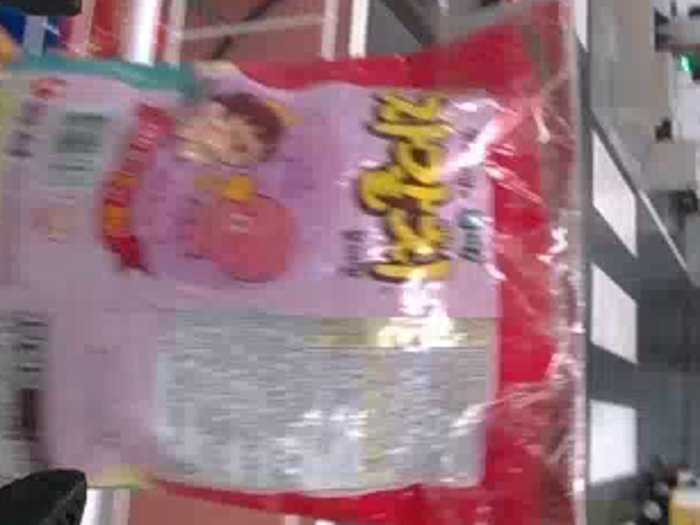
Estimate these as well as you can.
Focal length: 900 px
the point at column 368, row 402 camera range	0.27 metres
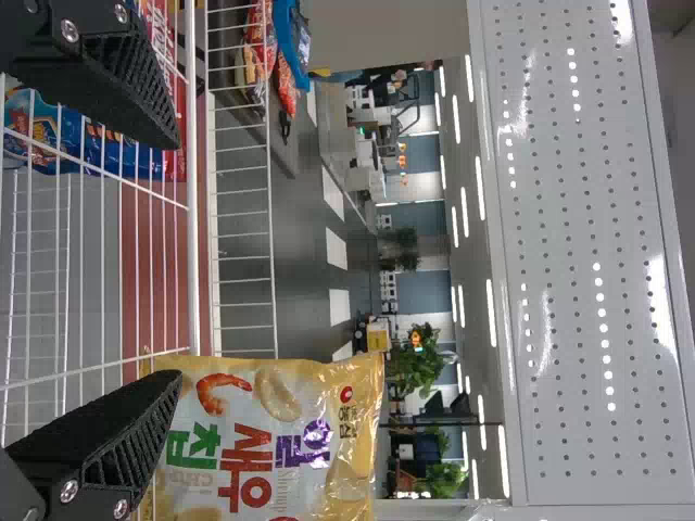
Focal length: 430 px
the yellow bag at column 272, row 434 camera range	0.39 metres
